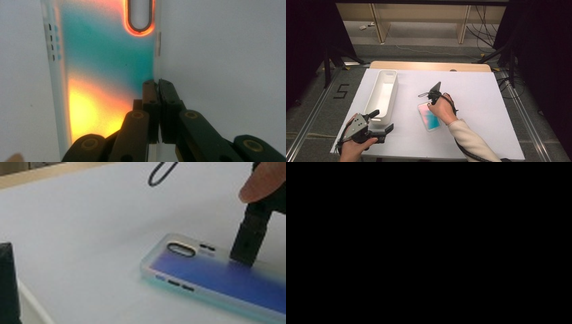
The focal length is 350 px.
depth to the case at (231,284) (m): 0.309
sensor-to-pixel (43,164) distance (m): 1.907
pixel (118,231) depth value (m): 0.386
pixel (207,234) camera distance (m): 0.392
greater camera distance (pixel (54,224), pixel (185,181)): pixel (185,181)
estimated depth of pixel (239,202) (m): 0.469
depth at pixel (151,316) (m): 0.275
